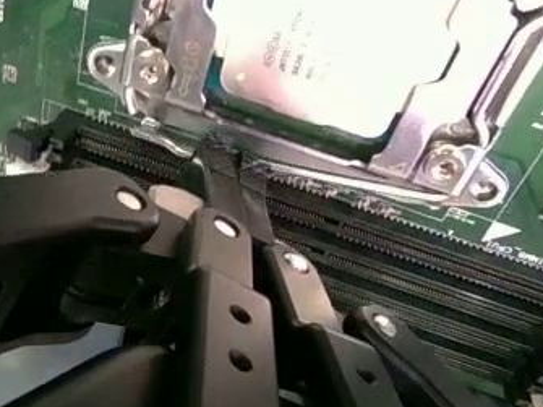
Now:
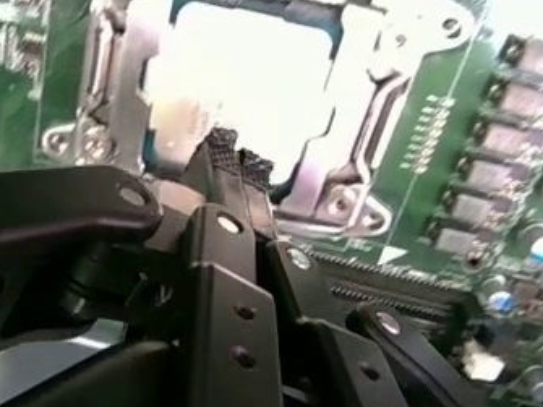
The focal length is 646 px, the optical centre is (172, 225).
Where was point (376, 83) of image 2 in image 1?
[520, 17]
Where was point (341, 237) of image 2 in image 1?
[440, 206]
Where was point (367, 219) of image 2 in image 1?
[476, 188]
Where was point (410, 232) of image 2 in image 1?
[529, 208]
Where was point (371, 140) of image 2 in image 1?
[500, 91]
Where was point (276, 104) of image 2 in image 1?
[381, 36]
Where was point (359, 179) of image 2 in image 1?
[475, 138]
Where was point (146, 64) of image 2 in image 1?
out of view
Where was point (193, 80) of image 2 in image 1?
out of view
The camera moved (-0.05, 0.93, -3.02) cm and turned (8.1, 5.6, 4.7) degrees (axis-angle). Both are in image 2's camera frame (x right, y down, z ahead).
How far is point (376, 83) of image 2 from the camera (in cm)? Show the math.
Match in image 1: (520, 17)
Lens distortion: small
Without the rotation = (520, 17) rotated by (-8.1, -5.6, -4.7) degrees = (419, 98)
Disparity in x = 419 - 376 = 43 px
Pixels from centre = 419 - 172 = 247 px
Depth = (focal length * move right - pixels from centre * move ahead) / disparity = (646 * (-0.05) - 247 * (-3.02)) / 43 = (-32.3 - (-745.94)) / 43 = 713.64 / 43 = 16.6 cm
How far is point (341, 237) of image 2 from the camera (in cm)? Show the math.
Match in image 1: (440, 206)
Lens distortion: small
Without the rotation = (440, 206) rotated by (-8.1, -5.6, -4.7) degrees = (371, 278)
Disparity in y = 278 - 237 = 41 px
Pixels from centre = 278 - 225 = 53 px
Depth = (focal length * move down - pixels from centre * move ahead) / disparity = (646 * 0.93 - 53 * (-3.02)) / 41 = (600.78 - (-160.06)) / 41 = 760.84 / 41 = 18.6 cm
